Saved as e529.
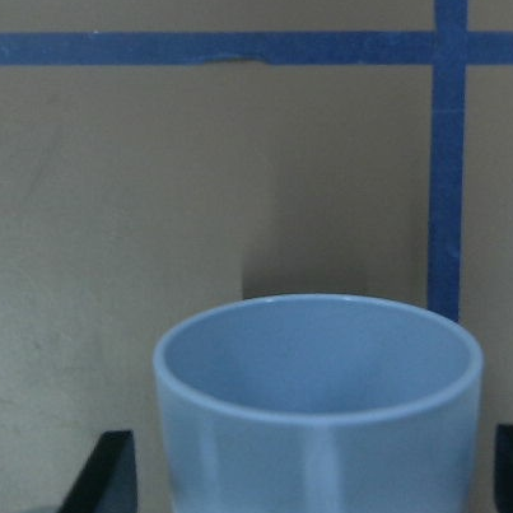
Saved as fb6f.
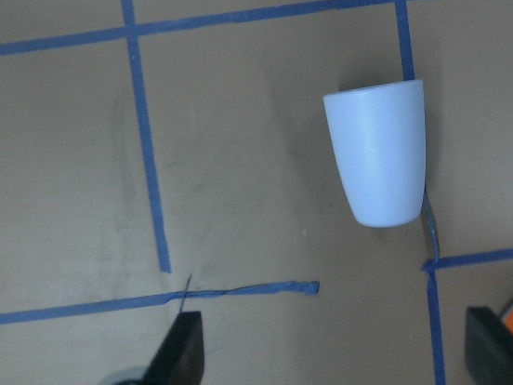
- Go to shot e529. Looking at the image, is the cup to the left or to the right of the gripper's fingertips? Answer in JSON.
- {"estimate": "right"}
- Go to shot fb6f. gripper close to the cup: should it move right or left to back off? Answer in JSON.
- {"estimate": "left"}
